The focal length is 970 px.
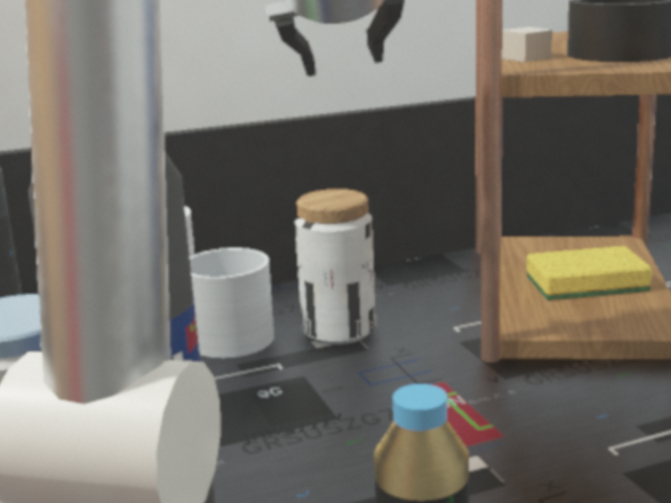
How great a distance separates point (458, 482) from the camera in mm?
537

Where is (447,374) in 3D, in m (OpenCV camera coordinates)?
(0.097, 0.106, 0.834)

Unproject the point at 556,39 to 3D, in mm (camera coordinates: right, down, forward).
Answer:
(225, -216, 976)

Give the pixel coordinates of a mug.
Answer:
[233, 301]

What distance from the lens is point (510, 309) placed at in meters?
0.915

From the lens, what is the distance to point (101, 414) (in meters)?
0.369

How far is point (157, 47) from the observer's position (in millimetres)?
373

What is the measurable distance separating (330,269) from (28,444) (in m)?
0.516

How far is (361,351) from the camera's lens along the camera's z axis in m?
0.886

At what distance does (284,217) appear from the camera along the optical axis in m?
1.289

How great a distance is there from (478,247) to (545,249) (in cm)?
8.3

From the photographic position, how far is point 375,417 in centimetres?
76.9

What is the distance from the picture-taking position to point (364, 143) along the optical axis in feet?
4.262

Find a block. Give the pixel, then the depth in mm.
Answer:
[527, 44], 835 mm
